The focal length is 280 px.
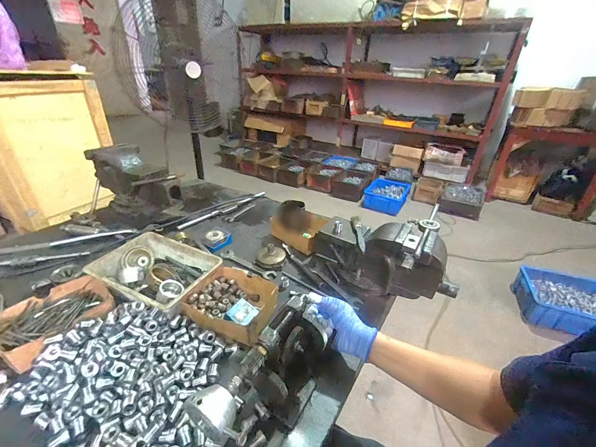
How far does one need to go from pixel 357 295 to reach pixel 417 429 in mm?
646

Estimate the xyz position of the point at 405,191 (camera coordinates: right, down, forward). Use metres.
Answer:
(1.009, -0.296, 2.626)

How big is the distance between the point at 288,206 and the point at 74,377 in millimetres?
603

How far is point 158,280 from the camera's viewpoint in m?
0.588

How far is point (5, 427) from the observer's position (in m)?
0.396

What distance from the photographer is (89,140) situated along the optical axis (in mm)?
1840

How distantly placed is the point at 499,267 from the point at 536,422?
6.587 ft

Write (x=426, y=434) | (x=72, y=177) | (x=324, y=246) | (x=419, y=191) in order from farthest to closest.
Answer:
(x=419, y=191) > (x=72, y=177) > (x=426, y=434) > (x=324, y=246)

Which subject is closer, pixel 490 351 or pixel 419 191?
pixel 490 351

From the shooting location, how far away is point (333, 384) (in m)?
0.483

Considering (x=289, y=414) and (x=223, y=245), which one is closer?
(x=289, y=414)

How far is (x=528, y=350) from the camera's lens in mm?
1283

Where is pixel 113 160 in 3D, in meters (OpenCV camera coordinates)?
(-0.633, -0.217, 0.955)

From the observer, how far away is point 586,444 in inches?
6.33

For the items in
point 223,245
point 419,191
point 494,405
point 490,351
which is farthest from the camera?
point 419,191

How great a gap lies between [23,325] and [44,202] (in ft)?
5.293

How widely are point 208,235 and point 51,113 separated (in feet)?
5.264

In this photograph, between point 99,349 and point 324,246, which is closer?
point 99,349

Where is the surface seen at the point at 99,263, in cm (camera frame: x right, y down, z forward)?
(-44.0, 9.0, 61.4)

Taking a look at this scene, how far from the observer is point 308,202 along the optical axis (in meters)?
2.895

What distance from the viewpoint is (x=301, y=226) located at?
2.824 feet

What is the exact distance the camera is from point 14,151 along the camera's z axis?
1557 millimetres

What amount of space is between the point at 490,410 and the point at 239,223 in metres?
0.752
